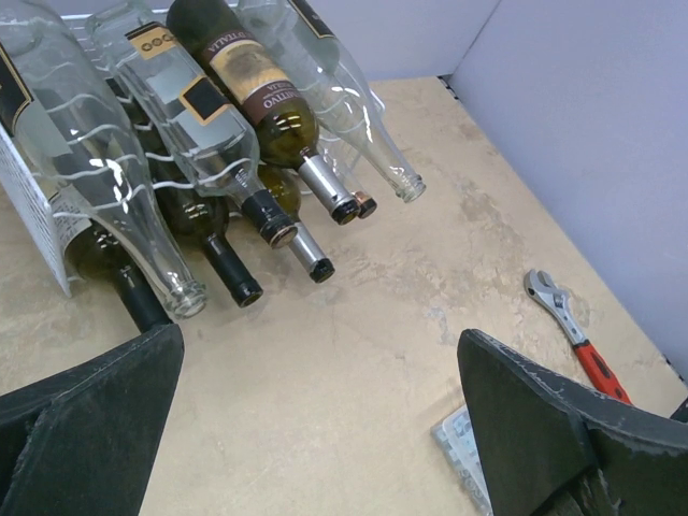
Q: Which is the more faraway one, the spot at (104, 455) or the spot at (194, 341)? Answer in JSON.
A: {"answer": "spot at (194, 341)"}
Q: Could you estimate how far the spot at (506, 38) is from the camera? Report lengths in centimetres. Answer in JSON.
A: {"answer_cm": 85.0}
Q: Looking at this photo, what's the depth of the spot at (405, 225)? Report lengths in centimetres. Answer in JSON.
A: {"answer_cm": 66.5}
